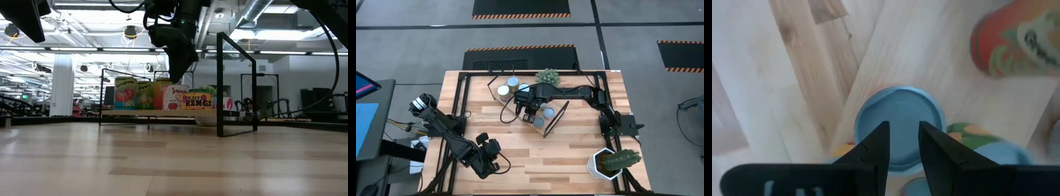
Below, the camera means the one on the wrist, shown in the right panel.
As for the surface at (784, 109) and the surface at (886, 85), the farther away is the surface at (784, 109).
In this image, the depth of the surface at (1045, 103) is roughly 183mm.
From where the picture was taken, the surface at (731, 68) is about 211mm away.
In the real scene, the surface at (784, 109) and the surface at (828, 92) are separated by 59mm, point to point.
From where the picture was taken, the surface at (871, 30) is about 213mm away.
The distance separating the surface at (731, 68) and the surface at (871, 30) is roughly 176mm.
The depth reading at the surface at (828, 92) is 219mm.
